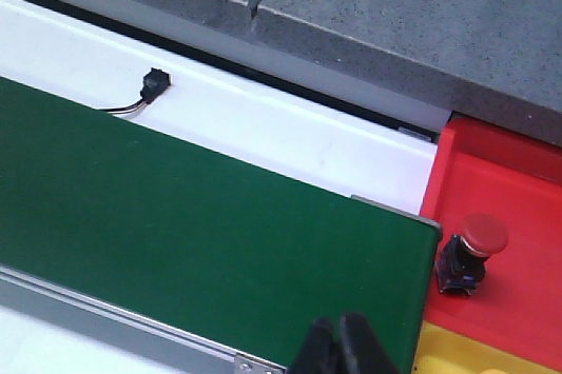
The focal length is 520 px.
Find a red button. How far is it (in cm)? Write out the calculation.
Pixel: (486, 233)
Edges: (463, 231), (507, 238)
Size in the image = sqrt((507 - 463)^2 + (238 - 231)^2) = 45 px
True size ≈ 3.4 cm
Distance = focal length * true size / size in the image = 520 * 3.4 / 45 = 39.3 cm
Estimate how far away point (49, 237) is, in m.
0.35
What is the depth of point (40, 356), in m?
0.37
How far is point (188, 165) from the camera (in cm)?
40.8
